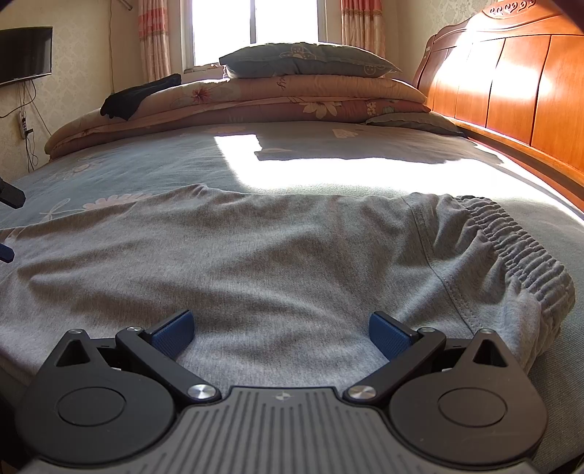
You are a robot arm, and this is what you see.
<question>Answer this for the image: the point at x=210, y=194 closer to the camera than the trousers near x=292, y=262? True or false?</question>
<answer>False</answer>
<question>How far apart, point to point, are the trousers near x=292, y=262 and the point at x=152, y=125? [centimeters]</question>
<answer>110.4 cm</answer>
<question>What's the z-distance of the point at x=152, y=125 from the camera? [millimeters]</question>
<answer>975 mm</answer>
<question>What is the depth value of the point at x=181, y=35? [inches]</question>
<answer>76.7 in</answer>
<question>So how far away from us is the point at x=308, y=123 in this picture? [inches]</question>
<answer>33.6 in</answer>
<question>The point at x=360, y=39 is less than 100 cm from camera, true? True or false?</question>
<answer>False</answer>
